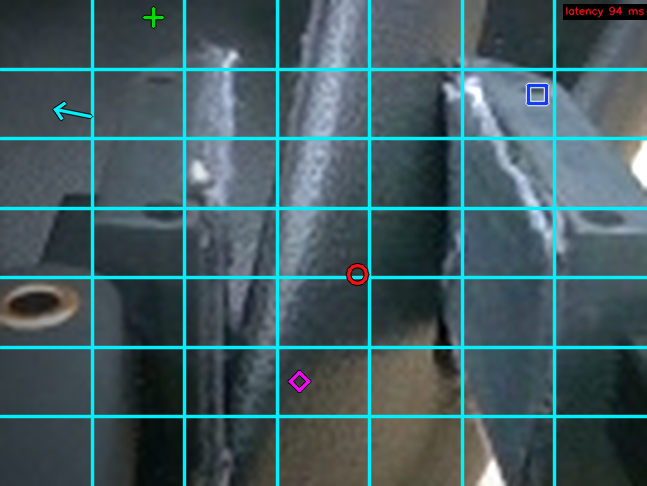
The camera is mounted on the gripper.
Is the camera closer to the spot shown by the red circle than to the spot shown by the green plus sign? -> Yes
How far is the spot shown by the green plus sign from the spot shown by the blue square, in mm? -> About 85 mm
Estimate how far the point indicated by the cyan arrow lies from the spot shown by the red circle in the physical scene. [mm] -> About 74 mm
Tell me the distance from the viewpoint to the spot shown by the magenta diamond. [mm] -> About 80 mm
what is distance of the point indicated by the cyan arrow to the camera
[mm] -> About 144 mm
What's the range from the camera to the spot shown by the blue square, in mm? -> About 86 mm
